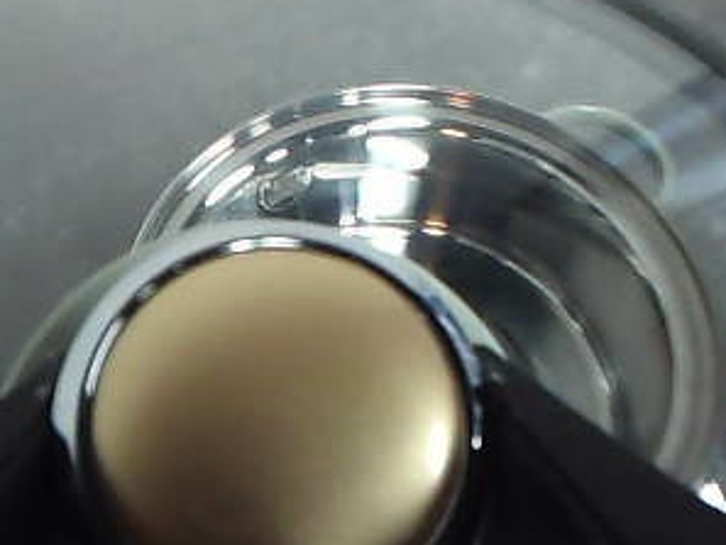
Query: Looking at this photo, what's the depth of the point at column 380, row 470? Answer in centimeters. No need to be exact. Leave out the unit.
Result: 10
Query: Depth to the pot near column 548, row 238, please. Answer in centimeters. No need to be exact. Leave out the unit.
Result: 52
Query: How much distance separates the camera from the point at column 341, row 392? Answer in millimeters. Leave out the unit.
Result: 104
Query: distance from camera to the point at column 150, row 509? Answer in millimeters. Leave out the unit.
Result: 98
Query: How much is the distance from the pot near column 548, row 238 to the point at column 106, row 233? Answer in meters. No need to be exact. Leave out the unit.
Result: 0.25
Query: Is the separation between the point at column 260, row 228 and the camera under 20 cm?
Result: Yes.
